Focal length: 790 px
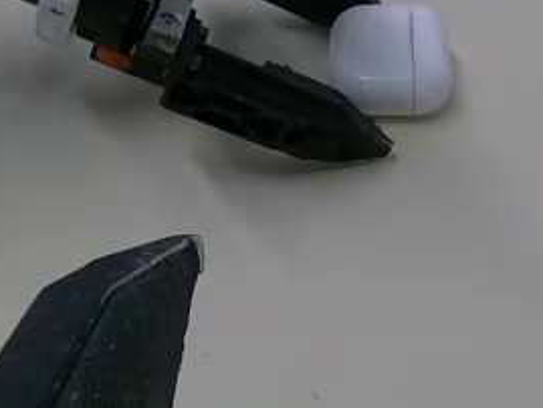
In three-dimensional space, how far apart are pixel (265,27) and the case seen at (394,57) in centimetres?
7.0 centimeters
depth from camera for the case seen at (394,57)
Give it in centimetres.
27.5 centimeters
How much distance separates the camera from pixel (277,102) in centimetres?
25.4 centimeters
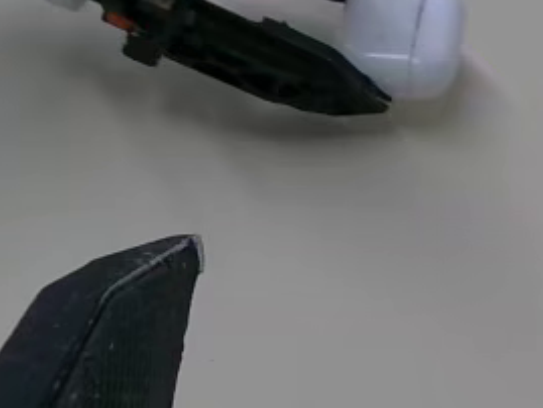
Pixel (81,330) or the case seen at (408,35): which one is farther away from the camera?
the case seen at (408,35)
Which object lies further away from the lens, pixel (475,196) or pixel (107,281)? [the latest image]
pixel (475,196)
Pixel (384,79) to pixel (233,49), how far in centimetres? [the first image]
7.2 centimeters
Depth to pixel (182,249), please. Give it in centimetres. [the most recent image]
9.8 centimeters
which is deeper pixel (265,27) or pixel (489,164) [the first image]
pixel (265,27)
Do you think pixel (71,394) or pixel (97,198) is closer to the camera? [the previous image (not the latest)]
pixel (71,394)
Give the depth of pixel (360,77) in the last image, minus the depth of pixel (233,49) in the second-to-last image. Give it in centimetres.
-5.3 centimeters
